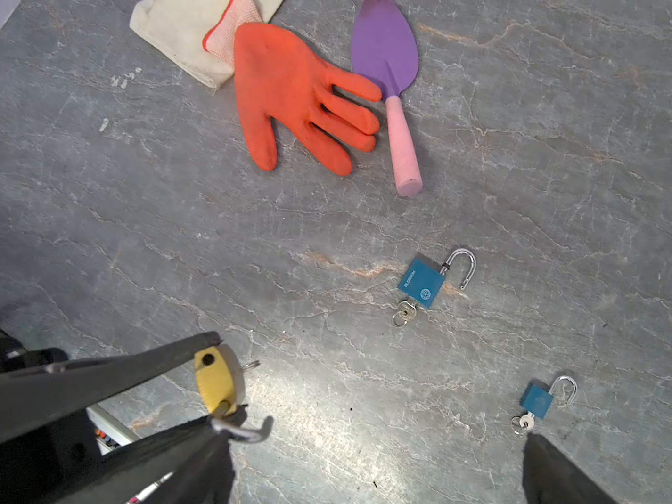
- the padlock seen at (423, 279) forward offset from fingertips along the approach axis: 0.220 metres.
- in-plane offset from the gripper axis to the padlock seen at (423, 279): Right by 0.051 metres and down by 0.062 metres.
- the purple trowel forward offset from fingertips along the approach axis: 0.345 metres.
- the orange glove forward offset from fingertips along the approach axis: 0.318 metres.
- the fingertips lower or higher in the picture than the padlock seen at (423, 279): Lower.
